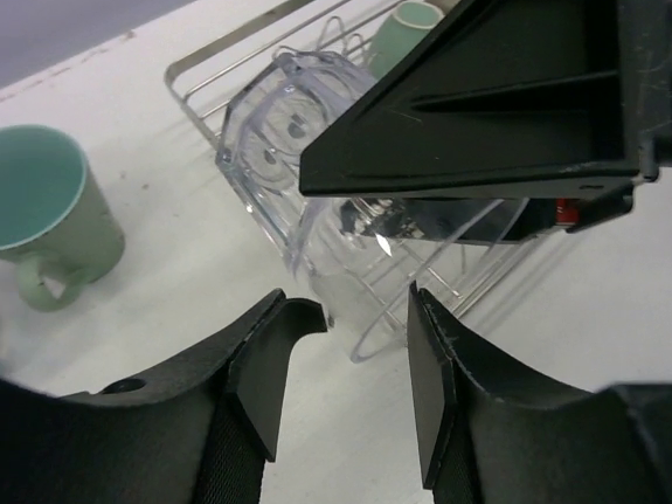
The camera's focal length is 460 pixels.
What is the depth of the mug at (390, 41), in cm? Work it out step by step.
Actual size ≈ 8.2 cm
Endpoints: (368, 64), (428, 4)
Size in the image = √((428 − 368)² + (64 − 4)²) = 85 px
Distance from the camera = focal length × actual size / size in the image = 460 × 8.2 / 85 = 44.4 cm
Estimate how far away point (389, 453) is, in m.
0.356
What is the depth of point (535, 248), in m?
0.441
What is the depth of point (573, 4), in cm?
11.6
